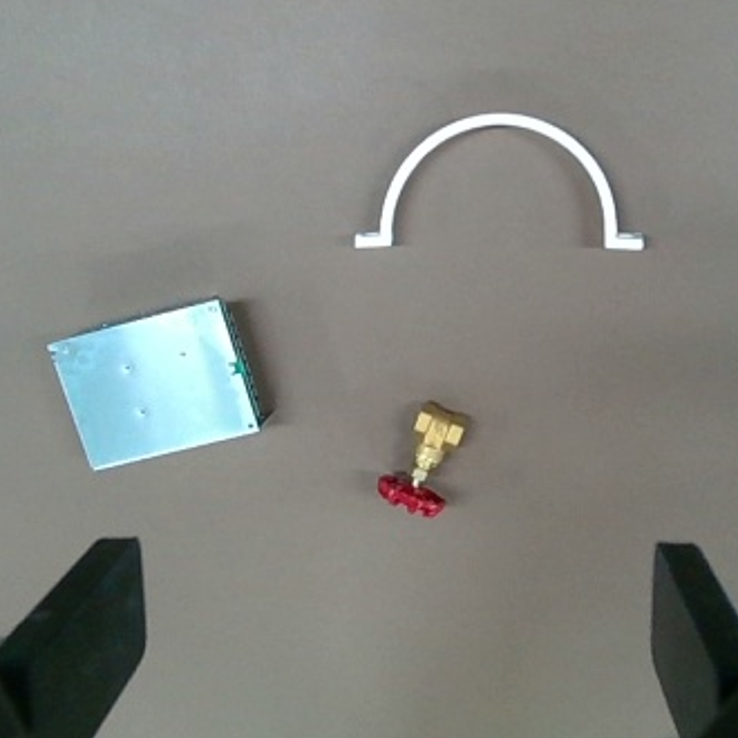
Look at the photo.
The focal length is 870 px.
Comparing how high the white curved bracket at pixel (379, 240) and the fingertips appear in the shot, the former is higher.
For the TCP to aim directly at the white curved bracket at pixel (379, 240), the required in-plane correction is 4 cm to the left and 4 cm up.
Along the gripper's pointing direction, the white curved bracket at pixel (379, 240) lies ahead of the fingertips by 44 cm.
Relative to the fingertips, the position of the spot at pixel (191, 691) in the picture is lower.
